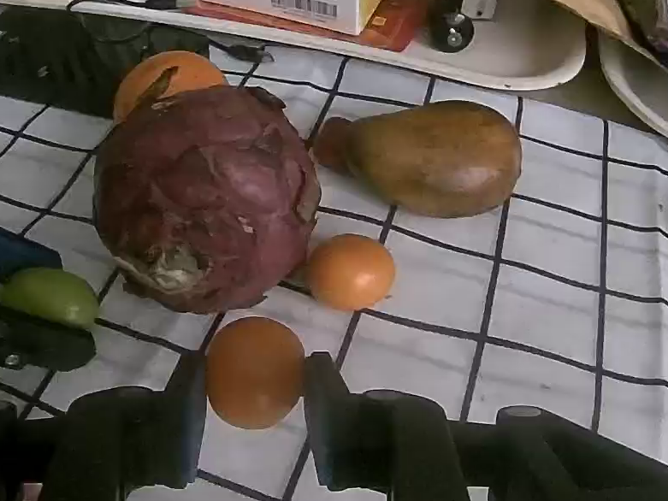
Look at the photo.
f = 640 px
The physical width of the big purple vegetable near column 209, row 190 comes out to 0.073 m.
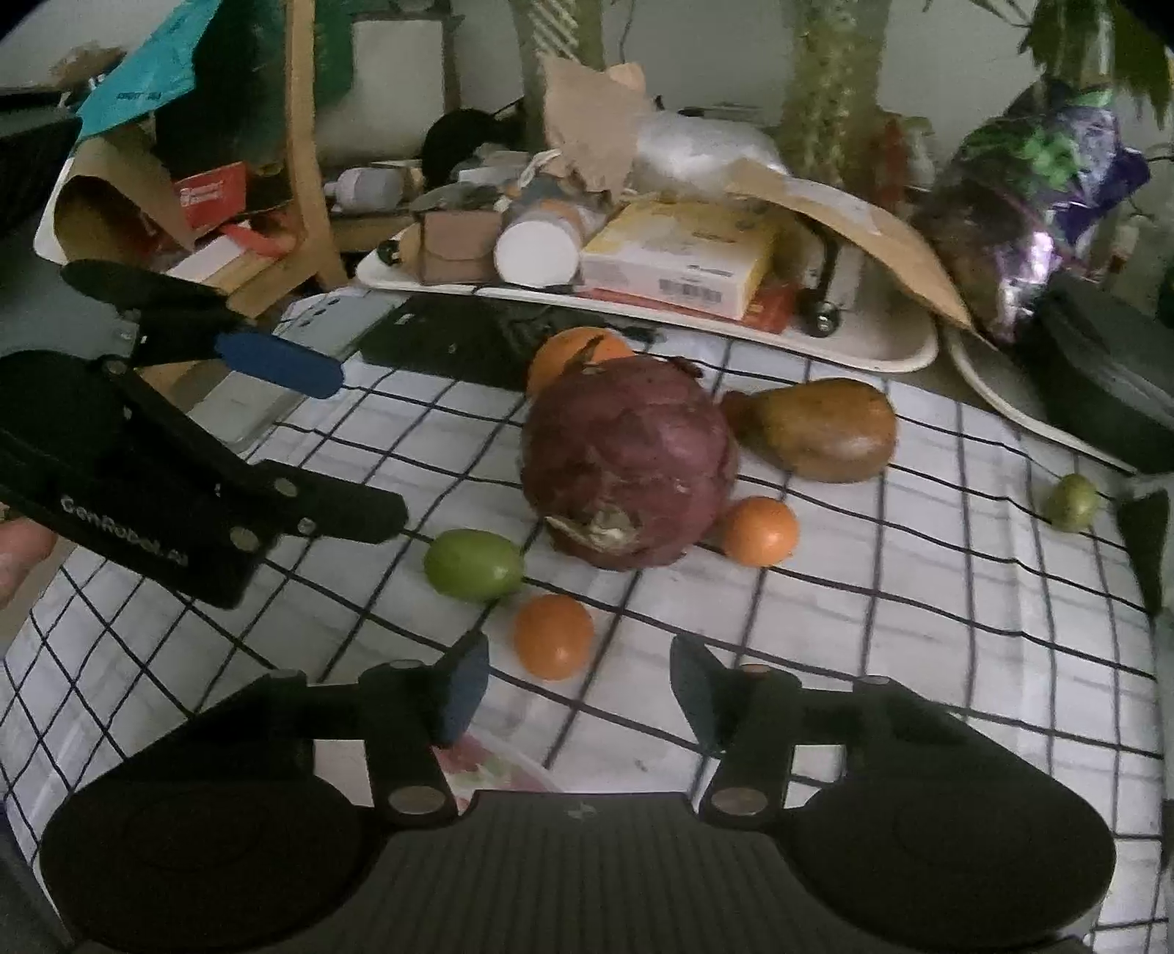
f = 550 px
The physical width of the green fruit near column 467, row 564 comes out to 0.026 m.
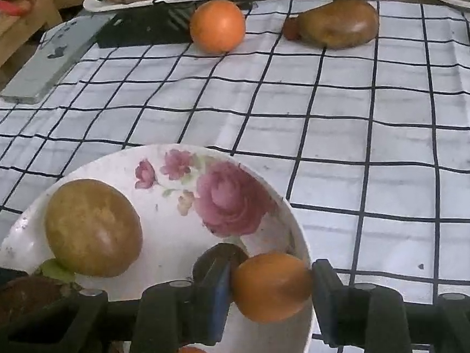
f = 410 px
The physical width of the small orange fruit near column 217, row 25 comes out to 0.050 m.
